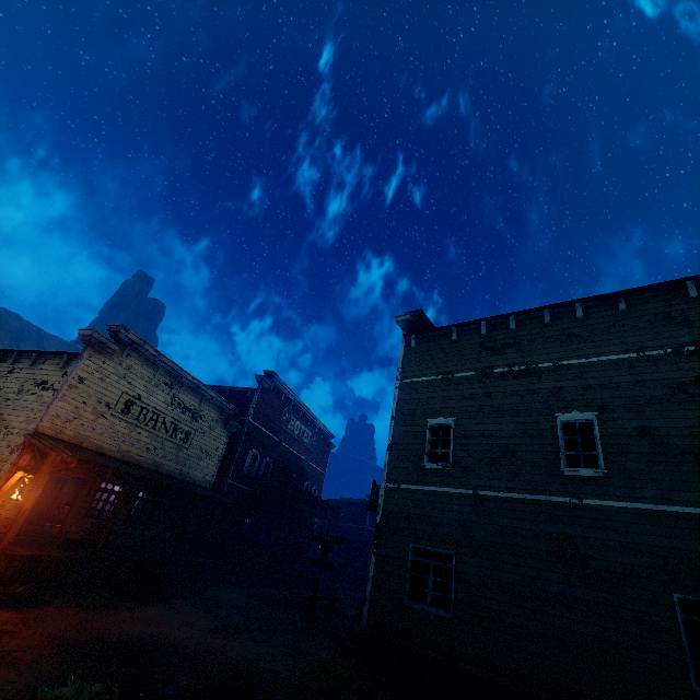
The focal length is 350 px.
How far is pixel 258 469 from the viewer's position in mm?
24734

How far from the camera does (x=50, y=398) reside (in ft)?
40.4

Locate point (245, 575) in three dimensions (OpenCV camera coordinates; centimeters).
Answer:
(-575, 1244, 1928)

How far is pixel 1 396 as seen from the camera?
13.2 metres

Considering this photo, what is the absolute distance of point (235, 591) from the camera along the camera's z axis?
1727 centimetres

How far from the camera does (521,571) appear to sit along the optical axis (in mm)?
8828

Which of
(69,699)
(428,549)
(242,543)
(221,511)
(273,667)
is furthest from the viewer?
(242,543)

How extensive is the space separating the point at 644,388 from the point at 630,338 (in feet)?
5.27

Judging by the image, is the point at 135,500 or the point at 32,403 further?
the point at 135,500

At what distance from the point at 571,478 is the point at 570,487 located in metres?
0.23

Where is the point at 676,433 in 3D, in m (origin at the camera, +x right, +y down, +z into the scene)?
(7.87, 2.02, 8.44)

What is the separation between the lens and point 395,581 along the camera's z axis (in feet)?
34.2

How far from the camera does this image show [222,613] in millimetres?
12664

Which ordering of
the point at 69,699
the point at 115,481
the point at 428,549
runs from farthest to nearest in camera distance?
1. the point at 115,481
2. the point at 428,549
3. the point at 69,699

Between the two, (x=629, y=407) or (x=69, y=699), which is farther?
(x=629, y=407)

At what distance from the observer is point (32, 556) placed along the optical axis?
10.2 metres

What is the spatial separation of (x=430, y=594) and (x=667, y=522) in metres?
6.01

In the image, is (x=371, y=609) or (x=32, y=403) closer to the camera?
(x=371, y=609)

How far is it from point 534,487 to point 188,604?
41.9 ft

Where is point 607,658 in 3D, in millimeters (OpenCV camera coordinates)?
(5361, 6431, 7285)

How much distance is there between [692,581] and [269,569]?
66.3ft

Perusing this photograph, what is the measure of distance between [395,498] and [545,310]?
26.6 ft

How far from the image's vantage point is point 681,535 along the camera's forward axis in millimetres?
7551
